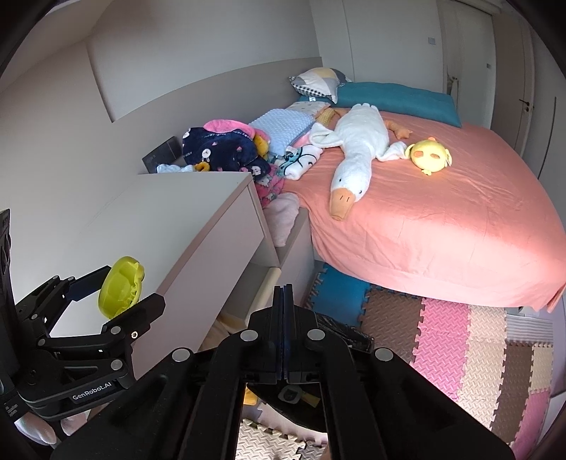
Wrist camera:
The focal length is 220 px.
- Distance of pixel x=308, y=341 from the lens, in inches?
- 3.0 in
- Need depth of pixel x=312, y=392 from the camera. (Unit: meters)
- 0.684 m
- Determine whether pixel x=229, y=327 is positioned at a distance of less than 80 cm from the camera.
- Yes
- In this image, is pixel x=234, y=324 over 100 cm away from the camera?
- No
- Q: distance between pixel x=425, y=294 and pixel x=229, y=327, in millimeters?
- 853 mm
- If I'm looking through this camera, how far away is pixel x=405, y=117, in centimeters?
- 127.6 cm
